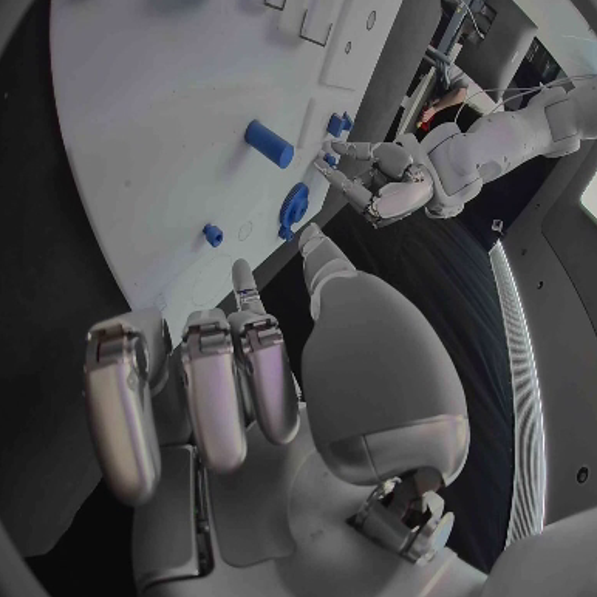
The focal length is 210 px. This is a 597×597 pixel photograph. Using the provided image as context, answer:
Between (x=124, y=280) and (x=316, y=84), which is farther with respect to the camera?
(x=316, y=84)

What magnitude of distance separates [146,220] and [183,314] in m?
0.120

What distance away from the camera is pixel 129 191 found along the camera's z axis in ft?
0.282

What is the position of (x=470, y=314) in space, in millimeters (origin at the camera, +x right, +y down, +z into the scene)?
(1363, 117, 1299)

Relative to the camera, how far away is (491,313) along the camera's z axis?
144.1 centimetres

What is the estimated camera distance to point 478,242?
6.987 feet

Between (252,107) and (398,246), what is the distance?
142.4cm

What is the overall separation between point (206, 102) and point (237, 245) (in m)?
0.143

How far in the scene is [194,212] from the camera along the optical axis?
0.456 feet

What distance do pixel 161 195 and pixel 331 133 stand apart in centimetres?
22.3

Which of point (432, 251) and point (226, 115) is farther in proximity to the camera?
point (432, 251)

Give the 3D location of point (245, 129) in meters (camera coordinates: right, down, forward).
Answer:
(-0.041, -0.102, 0.134)

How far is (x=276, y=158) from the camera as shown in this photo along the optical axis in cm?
13.1

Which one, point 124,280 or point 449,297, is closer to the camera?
point 124,280

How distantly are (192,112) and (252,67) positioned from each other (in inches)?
2.23

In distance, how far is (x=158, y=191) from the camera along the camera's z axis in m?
0.103

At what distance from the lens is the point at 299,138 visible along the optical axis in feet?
0.702

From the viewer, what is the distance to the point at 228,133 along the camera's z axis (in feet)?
0.405

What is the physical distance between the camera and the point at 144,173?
8.9cm

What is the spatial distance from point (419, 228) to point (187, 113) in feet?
6.390

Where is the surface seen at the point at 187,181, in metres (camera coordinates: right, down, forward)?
(-0.074, -0.061, 0.119)

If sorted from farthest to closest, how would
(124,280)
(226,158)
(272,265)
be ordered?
1. (272,265)
2. (226,158)
3. (124,280)

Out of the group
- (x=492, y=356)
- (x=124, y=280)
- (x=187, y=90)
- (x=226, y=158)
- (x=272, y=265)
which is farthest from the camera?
(x=492, y=356)
